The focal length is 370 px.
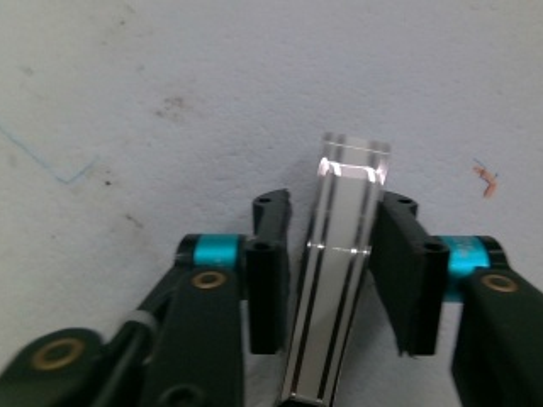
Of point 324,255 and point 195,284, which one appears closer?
point 195,284

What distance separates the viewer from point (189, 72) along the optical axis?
134 mm

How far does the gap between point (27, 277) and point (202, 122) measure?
7.2 cm

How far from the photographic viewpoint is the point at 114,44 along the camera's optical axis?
13.8 centimetres

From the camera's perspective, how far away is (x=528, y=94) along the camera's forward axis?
12.9cm

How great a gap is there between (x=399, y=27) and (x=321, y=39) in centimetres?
3.1

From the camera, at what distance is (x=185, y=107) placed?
5.14 inches

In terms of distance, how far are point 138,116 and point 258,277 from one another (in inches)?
3.33

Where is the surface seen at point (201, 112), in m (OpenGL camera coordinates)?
(-0.024, 0.032, -0.130)

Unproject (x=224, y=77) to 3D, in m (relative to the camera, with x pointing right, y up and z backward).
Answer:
(-0.017, 0.045, -0.134)

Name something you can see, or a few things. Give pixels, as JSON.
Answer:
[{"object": "clear plastic bar", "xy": [347, 246]}]

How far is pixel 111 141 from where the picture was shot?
128 millimetres

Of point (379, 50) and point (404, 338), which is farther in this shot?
point (379, 50)

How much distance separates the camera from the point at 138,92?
133 millimetres

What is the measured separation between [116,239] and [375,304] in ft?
0.272

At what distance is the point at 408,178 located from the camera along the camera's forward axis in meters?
0.121

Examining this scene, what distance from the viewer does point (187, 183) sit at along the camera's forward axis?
123mm

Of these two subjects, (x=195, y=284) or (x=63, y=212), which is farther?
(x=63, y=212)
